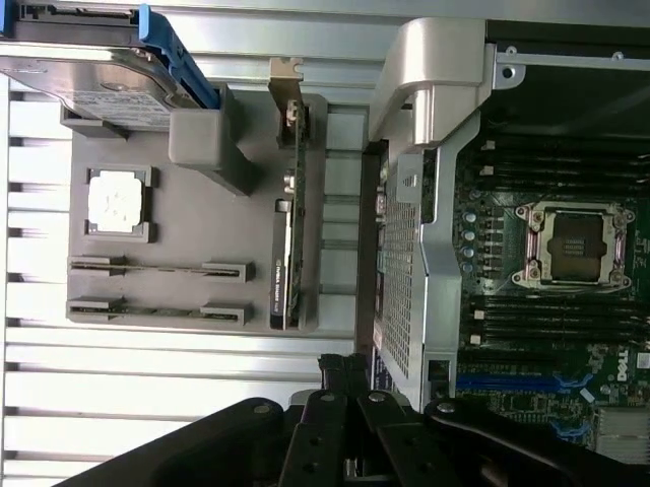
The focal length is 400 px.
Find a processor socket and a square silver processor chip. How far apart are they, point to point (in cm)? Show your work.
Processor socket: pixel (574, 238), depth ≈ 33.4 cm
Square silver processor chip: pixel (116, 190), depth ≈ 32.7 cm
Offset across the image ≈ 38.4 cm
Depth offset = 33.4 − 32.7 = 0.7 cm
Straight-line distance = √(offset across the image² + depth offset²) = √(38.4² + 0.7²) = 38.4 cm
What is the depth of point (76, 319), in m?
0.328
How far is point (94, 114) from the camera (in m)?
0.289
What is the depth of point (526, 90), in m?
0.226
